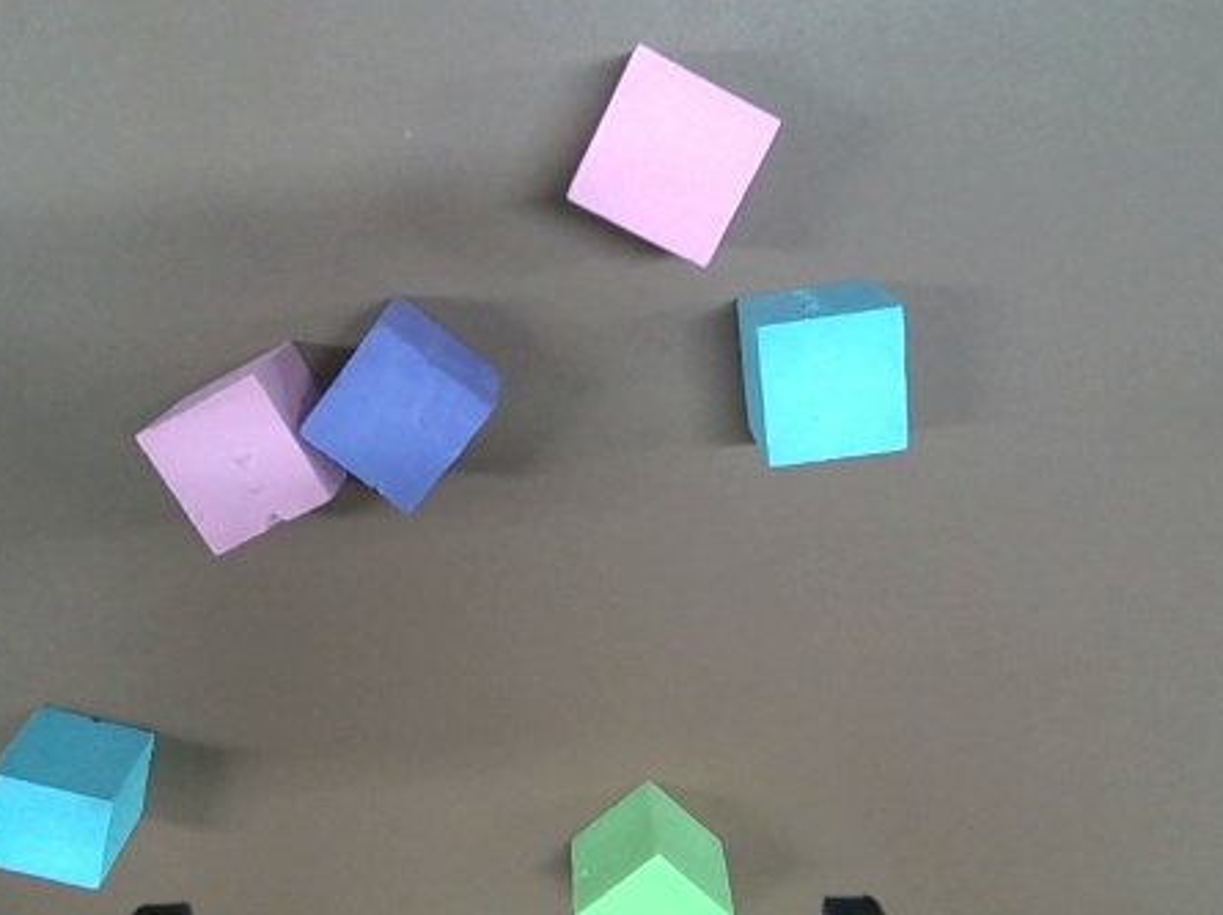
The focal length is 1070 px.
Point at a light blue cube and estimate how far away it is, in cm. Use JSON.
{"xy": [67, 784], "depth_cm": 51.9}
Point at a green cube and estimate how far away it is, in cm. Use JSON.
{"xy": [647, 866], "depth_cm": 53.1}
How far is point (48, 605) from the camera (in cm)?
53.8
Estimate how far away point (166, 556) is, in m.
0.526
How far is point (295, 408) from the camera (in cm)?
45.3
